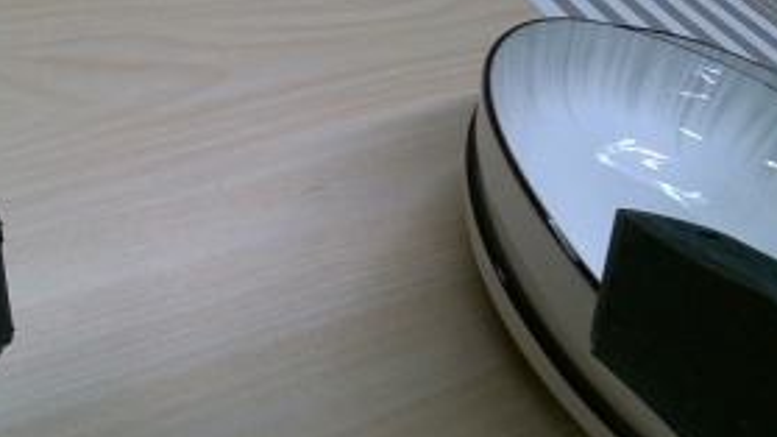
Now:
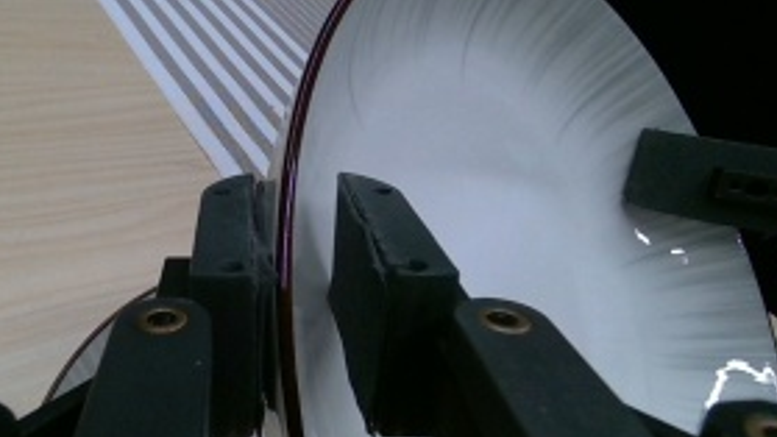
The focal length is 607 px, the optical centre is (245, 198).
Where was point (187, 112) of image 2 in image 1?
out of view
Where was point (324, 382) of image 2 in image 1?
out of view
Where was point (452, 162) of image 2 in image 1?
out of view
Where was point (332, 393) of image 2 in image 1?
out of view
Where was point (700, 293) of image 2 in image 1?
out of view
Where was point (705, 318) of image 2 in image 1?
out of view
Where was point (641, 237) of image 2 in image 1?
out of view
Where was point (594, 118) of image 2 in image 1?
out of view
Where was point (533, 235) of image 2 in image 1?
out of view
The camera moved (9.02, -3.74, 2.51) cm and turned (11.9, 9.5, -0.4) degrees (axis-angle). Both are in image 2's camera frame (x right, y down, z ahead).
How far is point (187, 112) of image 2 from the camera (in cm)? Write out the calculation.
In image 1: out of view, so can't triangulate
Depth by eye ≈ 36.3 cm
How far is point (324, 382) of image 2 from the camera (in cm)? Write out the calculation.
In image 1: out of view, so can't triangulate
Depth by eye ≈ 10.0 cm
